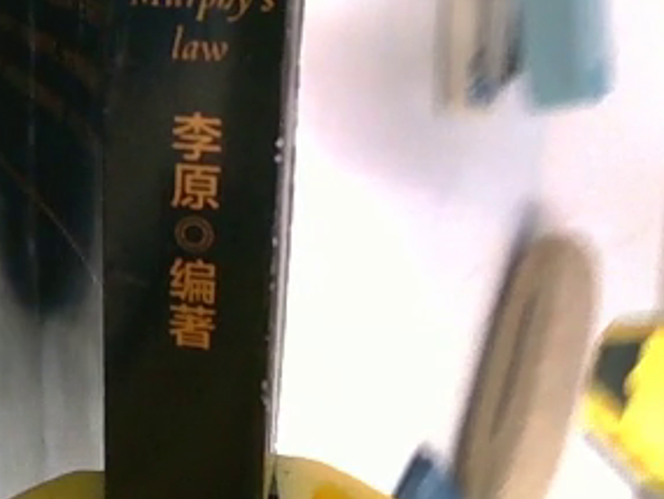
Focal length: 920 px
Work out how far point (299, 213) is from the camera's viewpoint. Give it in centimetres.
Approx. 35.9 cm.
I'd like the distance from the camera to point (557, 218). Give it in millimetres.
Approx. 571 mm.
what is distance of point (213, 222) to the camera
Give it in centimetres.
Approx. 6.8 cm.
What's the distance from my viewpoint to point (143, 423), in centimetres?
Approx. 7.4 cm.
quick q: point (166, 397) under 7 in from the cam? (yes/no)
Yes.
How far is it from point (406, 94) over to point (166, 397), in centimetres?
Approx. 35.2 cm.
